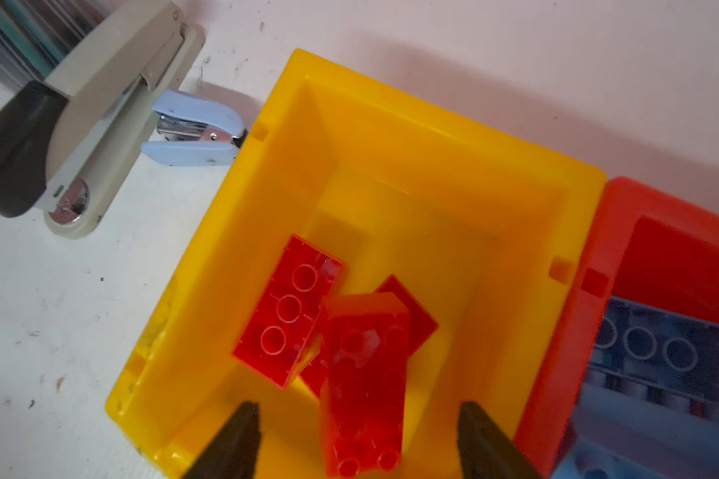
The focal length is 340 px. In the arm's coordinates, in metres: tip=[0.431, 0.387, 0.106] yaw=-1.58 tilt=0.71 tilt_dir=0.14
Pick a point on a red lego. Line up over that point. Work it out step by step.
Red lego: at (277, 336)
Going straight down, the gripper lands at: (373, 368)
Gap right in the image ≈ -0.045 m
Gap up in the image ≈ 0.018 m
Image right, in the arm's axes = (cos(yaw), sin(yaw)) = (cos(-1.58), sin(-1.58)) = (-0.009, -1.000)
Image up, in the arm's axes = (-sin(yaw), cos(yaw)) = (1.000, -0.009)
Move = gap right × image right + gap up × image up = -0.045 × (-0.009, -1.000) + 0.018 × (1.000, -0.009) = (0.018, 0.045) m
New position = tip + move = (0.431, 0.387) + (0.018, 0.045) = (0.449, 0.432) m
Distance to move = √(0.018² + 0.045²) = 0.048 m
Lined up already (within 0.02 m)? 0.048 ≥ 0.02, so no
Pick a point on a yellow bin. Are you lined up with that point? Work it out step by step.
Yellow bin: at (420, 195)
Going straight down, the gripper lands at: (373, 368)
Gap right in the image ≈ 0.028 m
Gap up in the image ≈ 0.086 m
Image right, in the arm's axes = (cos(yaw), sin(yaw)) = (cos(-1.58), sin(-1.58)) = (-0.009, -1.000)
Image up, in the arm's axes = (-sin(yaw), cos(yaw)) = (1.000, -0.009)
Move = gap right × image right + gap up × image up = 0.028 × (-0.009, -1.000) + 0.086 × (1.000, -0.009) = (0.086, -0.029) m
New position = tip + move = (0.431, 0.387) + (0.086, -0.029) = (0.517, 0.358) m
Distance to move = √(0.086² + (-0.029)²) = 0.091 m
Lined up (within 0.02 m)? 0.091 ≥ 0.02, so no
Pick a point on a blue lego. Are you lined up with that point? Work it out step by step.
Blue lego: at (659, 348)
Going straight down, the gripper lands at: (373, 368)
Gap right in the image ≈ 0.129 m
Gap up in the image ≈ 0.013 m
Image right, in the arm's axes = (cos(yaw), sin(yaw)) = (cos(-1.58), sin(-1.58)) = (-0.009, -1.000)
Image up, in the arm's axes = (-sin(yaw), cos(yaw)) = (1.000, -0.009)
Move = gap right × image right + gap up × image up = 0.129 × (-0.009, -1.000) + 0.013 × (1.000, -0.009) = (0.012, -0.129) m
New position = tip + move = (0.431, 0.387) + (0.012, -0.129) = (0.443, 0.258) m
Distance to move = √(0.012² + (-0.129)²) = 0.130 m
Lined up (within 0.02 m)? 0.130 ≥ 0.02, so no
